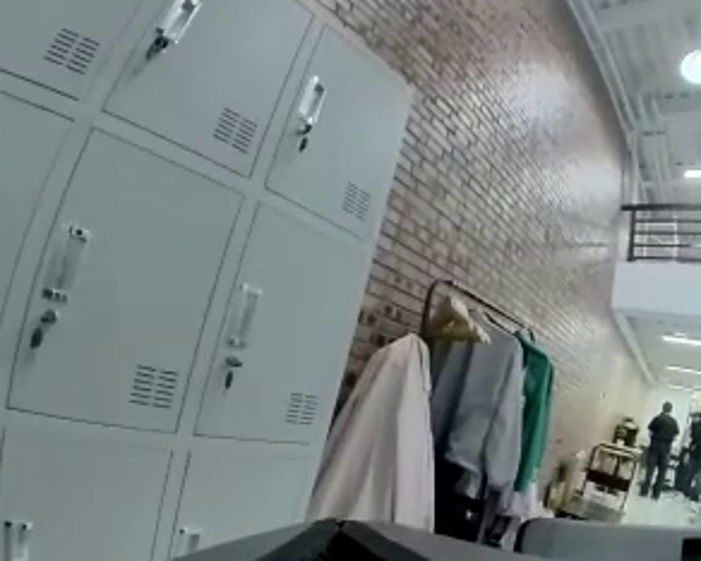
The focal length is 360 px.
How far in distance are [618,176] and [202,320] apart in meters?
5.71

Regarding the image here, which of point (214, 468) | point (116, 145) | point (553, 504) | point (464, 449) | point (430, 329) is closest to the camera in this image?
point (116, 145)

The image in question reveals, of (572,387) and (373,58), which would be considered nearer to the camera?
(373,58)

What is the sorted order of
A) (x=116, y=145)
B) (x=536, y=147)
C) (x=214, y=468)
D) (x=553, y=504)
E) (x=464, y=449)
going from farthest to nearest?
1. (x=553, y=504)
2. (x=536, y=147)
3. (x=464, y=449)
4. (x=214, y=468)
5. (x=116, y=145)

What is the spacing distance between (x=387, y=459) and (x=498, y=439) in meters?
0.44

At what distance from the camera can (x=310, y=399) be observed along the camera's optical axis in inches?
27.14

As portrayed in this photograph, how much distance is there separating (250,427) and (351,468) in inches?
21.19

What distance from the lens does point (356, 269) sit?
2.526 ft

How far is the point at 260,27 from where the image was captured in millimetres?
624

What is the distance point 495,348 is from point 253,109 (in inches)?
43.81

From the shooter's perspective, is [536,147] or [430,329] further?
[536,147]

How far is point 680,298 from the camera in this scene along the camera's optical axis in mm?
3581

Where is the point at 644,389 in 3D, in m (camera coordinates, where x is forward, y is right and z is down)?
(5.750, 5.798, 1.945)

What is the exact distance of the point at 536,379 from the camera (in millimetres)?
1487

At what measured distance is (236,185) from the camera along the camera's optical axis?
59.9cm

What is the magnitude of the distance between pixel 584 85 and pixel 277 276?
4400 millimetres

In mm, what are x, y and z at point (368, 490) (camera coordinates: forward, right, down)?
(967, 56, 627)

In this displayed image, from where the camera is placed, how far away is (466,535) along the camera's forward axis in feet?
4.90

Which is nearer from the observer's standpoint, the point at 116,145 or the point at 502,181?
the point at 116,145

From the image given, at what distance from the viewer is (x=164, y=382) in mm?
510

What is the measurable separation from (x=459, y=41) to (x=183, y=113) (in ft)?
6.04

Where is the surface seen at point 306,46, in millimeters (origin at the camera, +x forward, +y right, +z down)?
(690, -87, -480)

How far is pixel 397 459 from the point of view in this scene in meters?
0.98
